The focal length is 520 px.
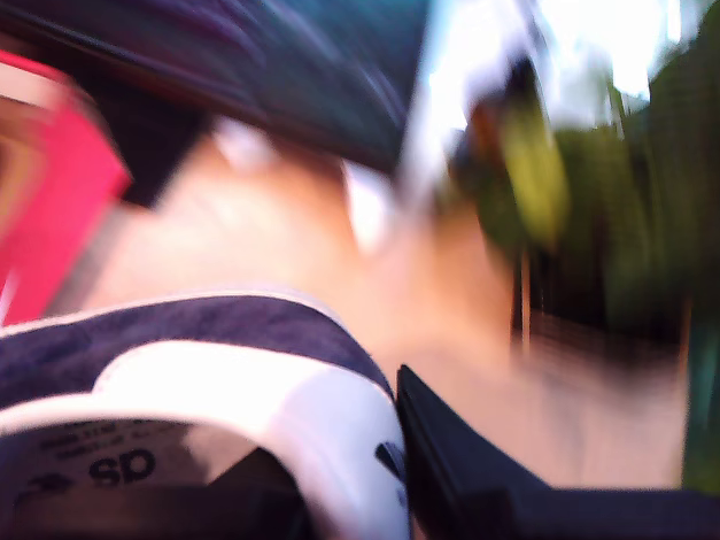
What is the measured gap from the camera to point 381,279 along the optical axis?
1.413 ft

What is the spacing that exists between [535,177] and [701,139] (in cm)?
7.8

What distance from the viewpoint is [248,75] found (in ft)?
1.01

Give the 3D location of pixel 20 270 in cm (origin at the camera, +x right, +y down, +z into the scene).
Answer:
(-21.2, 0.0, 32.9)

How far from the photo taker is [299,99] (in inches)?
12.20

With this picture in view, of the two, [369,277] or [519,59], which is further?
[369,277]

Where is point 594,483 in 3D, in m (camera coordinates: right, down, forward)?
(0.169, 0.154, 0.377)

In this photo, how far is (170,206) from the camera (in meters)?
0.44

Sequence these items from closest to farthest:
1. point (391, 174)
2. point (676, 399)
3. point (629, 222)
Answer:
point (629, 222) < point (391, 174) < point (676, 399)

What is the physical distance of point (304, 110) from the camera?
31.5cm

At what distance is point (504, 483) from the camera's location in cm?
7.9

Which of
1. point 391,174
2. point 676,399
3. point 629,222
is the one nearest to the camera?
point 629,222

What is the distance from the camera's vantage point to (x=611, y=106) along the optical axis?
0.867 ft

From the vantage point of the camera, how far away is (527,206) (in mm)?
297

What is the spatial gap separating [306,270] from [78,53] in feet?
0.70

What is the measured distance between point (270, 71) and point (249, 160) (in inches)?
6.29

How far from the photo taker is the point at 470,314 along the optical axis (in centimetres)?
42.5

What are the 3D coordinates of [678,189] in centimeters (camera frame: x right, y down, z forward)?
(15.0, -3.8, 24.7)

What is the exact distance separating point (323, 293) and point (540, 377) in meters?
0.18

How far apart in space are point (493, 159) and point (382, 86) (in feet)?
0.37

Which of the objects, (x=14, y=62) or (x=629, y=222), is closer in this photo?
(x=629, y=222)

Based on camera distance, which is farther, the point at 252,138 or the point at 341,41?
the point at 252,138

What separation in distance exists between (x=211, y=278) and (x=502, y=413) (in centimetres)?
24.8
